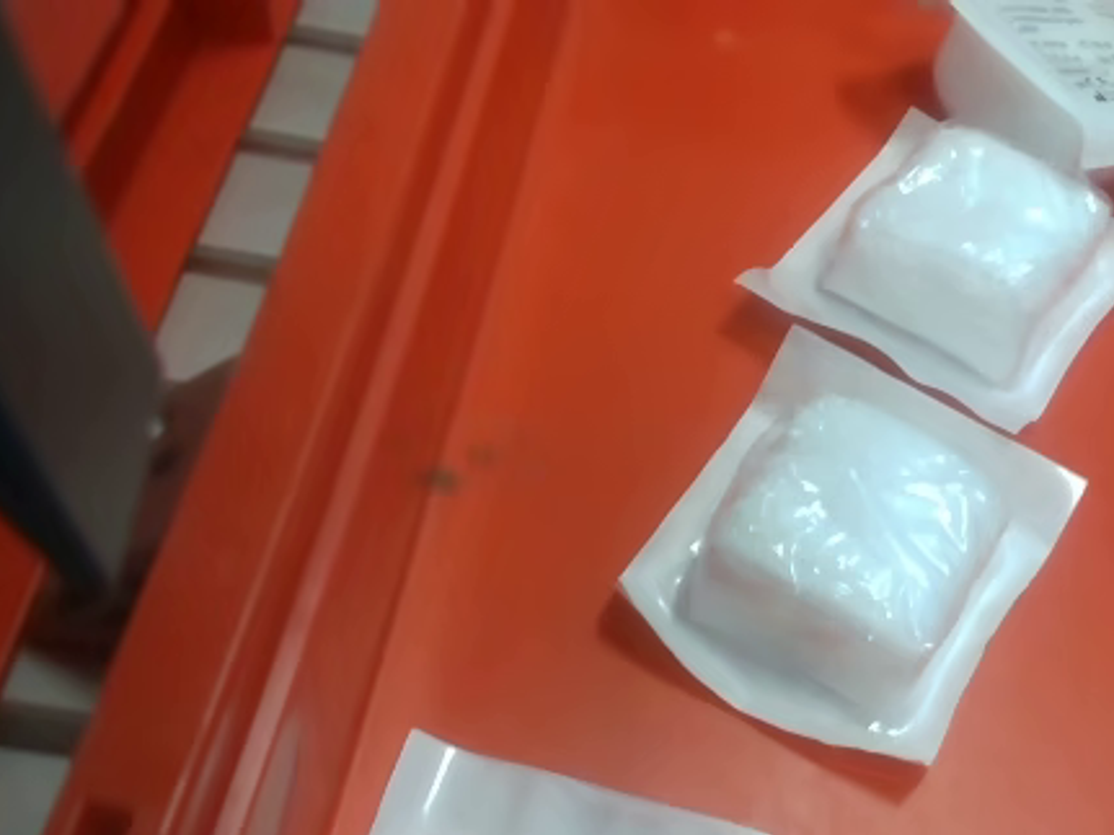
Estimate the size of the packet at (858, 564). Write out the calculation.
Physical span ≈ 6.8 cm
Opposite edges: (701, 475), (989, 638)
Apparent span = √((989 - 701)² + (638 - 475)²) = 331 px
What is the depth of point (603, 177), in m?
0.379
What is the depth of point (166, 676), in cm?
21.0
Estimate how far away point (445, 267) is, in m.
0.296
